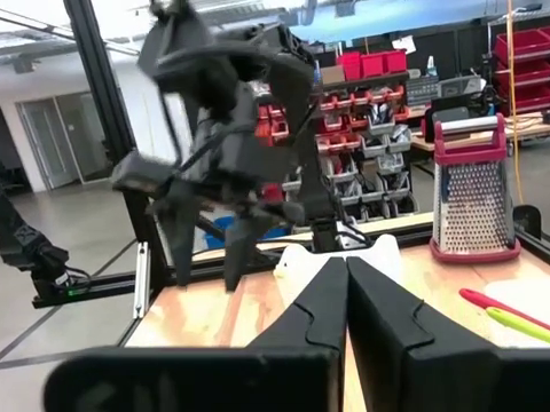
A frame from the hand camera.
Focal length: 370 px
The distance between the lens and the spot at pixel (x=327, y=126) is 2.28 meters.
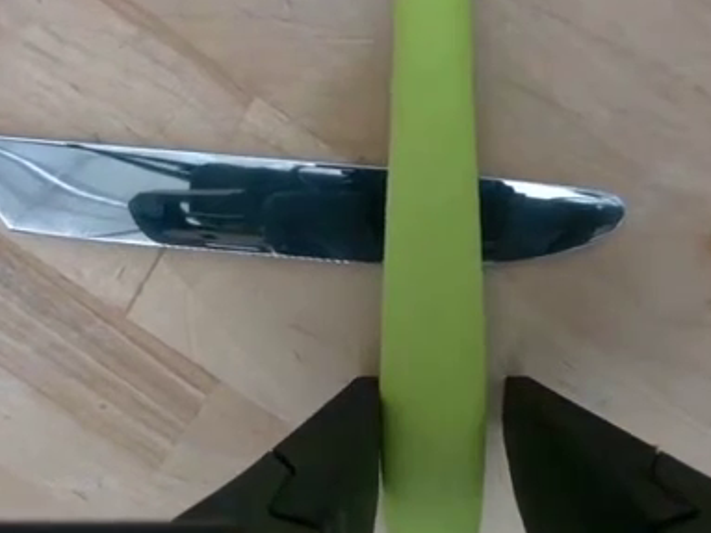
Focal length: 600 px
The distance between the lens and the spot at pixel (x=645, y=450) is 0.07 meters.
